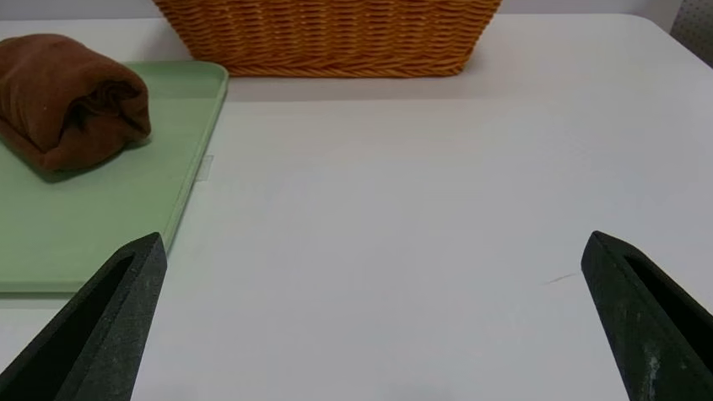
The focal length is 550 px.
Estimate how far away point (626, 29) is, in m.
0.521
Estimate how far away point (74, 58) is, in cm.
32.1
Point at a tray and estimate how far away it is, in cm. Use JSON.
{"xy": [35, 236], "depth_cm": 29.6}
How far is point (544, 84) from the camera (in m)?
0.431
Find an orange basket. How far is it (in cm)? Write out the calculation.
Pixel: (329, 18)
Endpoints: (168, 22), (489, 22)
Span in the image = 489 - 168 = 321 px
Real span: about 24.0 cm
Distance from the camera = focal length * real span / span in the image = 550 * 24.0 / 321 = 41.1 cm
